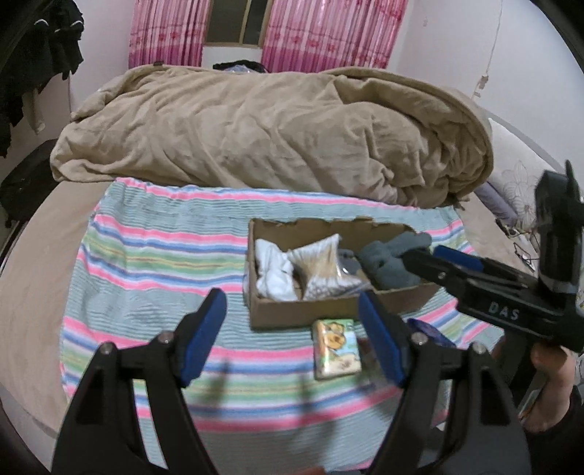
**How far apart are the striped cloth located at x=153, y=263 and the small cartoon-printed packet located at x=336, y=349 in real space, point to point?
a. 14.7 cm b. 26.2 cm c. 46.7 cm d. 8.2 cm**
b.

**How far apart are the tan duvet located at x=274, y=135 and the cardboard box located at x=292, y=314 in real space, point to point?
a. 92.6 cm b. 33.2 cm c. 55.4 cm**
b.

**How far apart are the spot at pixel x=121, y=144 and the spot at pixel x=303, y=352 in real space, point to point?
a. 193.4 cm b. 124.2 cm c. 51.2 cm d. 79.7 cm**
c.

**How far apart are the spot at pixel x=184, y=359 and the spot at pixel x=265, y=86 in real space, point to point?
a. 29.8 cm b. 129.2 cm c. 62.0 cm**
c.

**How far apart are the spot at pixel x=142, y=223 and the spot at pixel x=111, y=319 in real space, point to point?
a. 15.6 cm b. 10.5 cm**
a.

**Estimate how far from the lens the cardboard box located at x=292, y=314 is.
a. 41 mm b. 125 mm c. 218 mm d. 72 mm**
c.

